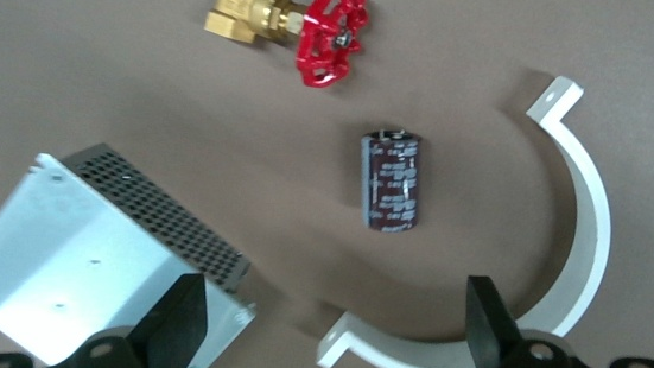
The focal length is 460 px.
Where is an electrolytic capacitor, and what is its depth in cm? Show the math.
Position in the image: (391, 182)
Endpoints: (390, 131), (390, 232)
Size in the image = 232 − 131 = 101 px
Physical size ≈ 5.1 cm
Depth = focal length × physical size / size in the image = 460 × 5.1 / 101 = 23.2 cm
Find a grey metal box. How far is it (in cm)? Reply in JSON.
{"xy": [101, 242], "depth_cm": 22.6}
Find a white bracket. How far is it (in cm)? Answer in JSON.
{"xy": [579, 230], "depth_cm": 24.9}
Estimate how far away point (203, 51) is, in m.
0.24
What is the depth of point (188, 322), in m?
0.14
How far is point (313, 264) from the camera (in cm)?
26.6
